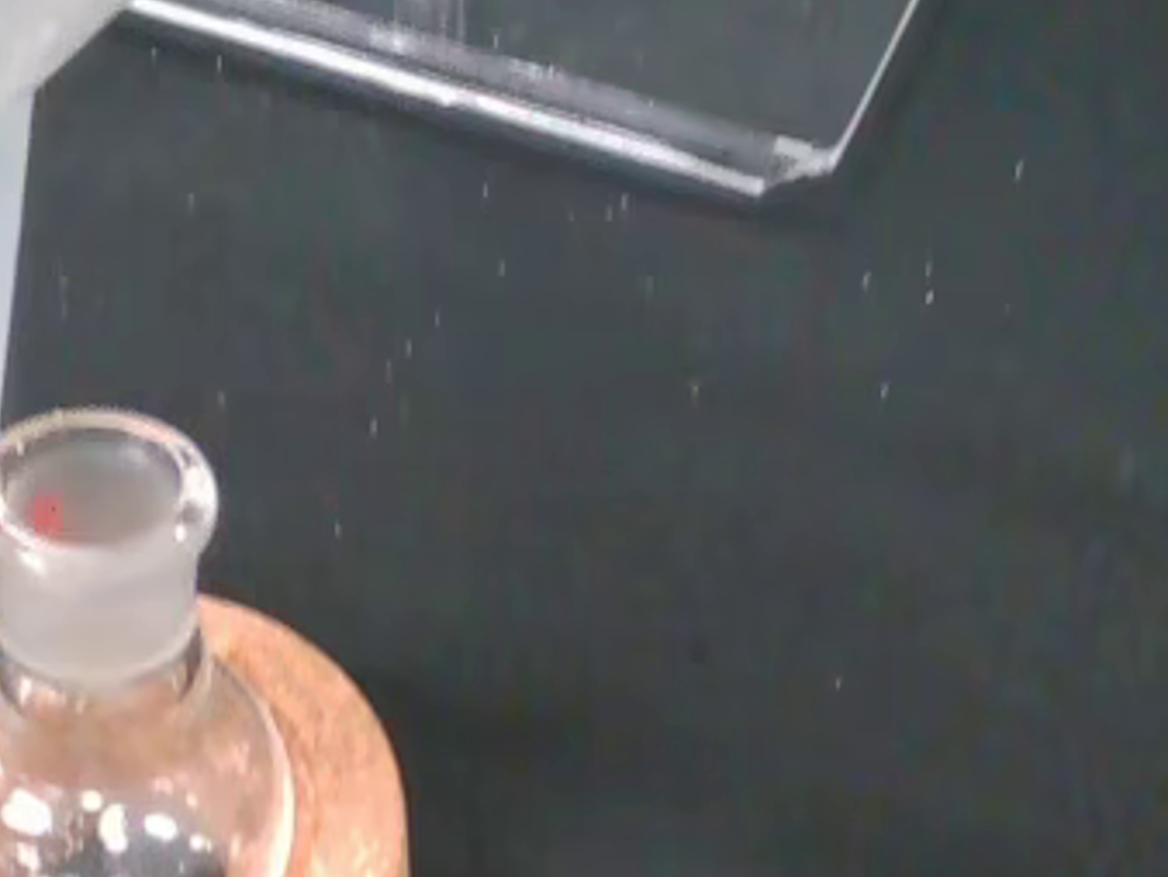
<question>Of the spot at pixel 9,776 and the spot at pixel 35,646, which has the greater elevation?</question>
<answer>spot at pixel 35,646</answer>
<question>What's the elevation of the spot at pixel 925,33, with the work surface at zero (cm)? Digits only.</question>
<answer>0.0</answer>
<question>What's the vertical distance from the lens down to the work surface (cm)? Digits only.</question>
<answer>26.8</answer>
